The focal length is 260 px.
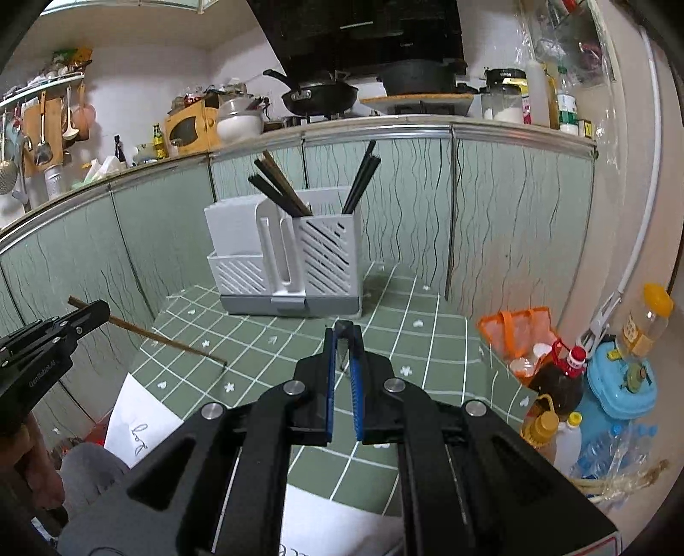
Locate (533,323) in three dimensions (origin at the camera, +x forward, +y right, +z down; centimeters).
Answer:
(58.6, 54.8, 14.1)

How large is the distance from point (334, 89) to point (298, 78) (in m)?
0.456

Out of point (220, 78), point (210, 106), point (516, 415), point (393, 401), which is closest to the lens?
point (393, 401)

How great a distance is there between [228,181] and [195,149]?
44.6 centimetres

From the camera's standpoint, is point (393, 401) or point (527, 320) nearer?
point (393, 401)

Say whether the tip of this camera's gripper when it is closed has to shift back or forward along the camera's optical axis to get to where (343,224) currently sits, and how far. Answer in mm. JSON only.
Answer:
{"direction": "forward", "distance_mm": 198}

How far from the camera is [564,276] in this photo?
23.01 inches

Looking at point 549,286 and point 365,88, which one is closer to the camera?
point 549,286

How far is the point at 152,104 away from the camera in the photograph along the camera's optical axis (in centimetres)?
97.8

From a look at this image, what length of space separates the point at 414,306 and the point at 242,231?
295 millimetres

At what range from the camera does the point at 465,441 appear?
58 mm

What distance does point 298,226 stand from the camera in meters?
0.336

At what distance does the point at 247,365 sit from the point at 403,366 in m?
0.203

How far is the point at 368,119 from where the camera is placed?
643mm

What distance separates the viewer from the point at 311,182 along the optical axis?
798 mm

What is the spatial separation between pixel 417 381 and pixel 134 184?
3.074 ft

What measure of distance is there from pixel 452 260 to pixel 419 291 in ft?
1.108

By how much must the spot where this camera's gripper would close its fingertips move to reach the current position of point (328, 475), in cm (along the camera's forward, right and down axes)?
(5.9, -1.1, 14.8)

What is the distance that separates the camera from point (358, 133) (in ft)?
2.198

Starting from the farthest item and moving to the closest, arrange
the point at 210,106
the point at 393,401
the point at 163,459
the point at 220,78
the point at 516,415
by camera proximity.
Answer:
the point at 220,78, the point at 210,106, the point at 516,415, the point at 393,401, the point at 163,459

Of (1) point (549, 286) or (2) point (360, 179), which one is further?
(1) point (549, 286)

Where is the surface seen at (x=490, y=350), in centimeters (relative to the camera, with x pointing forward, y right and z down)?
(31.3, 21.2, 10.8)

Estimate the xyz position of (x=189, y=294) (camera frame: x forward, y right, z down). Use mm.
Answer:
(490, -317, 44)

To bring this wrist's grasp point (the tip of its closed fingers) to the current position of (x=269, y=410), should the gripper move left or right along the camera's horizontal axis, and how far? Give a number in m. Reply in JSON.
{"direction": "left", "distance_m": 0.022}

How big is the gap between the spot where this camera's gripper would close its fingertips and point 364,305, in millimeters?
304

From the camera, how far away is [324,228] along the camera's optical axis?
1.094ft

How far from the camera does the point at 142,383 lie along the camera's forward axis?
11.04 inches
